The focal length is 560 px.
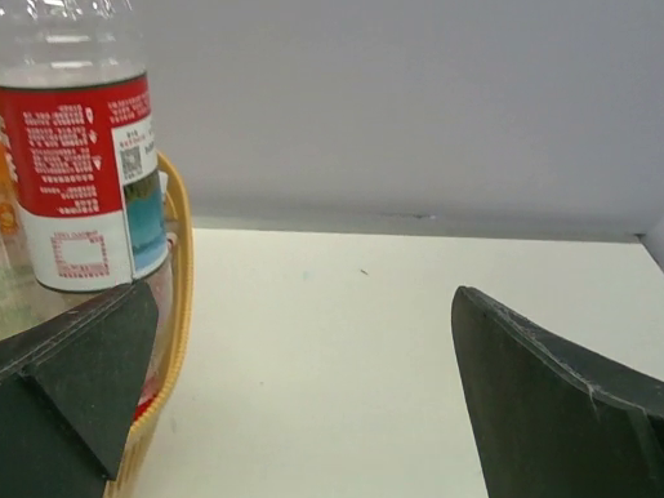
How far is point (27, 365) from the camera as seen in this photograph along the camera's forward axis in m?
0.087

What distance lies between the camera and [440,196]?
864 mm

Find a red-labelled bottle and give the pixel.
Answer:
(74, 176)

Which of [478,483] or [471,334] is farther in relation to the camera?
[478,483]

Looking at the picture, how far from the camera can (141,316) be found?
139 millimetres

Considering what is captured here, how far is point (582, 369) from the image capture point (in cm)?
8.9

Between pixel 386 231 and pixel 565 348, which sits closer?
pixel 565 348

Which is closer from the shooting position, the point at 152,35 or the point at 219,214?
the point at 152,35

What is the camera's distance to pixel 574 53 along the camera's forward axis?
69.5 cm

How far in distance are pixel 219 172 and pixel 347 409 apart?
0.341 metres

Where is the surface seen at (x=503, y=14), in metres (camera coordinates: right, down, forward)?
(0.194, -0.265, 0.629)

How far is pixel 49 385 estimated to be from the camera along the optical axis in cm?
9.2

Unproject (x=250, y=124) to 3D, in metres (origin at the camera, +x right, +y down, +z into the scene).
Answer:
(-0.100, -0.153, 0.681)

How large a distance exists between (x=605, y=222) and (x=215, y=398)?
2.532 ft

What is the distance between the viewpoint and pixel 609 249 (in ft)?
3.220

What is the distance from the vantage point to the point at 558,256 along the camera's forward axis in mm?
927

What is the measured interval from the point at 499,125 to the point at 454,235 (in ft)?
0.681

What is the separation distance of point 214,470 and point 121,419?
458 mm
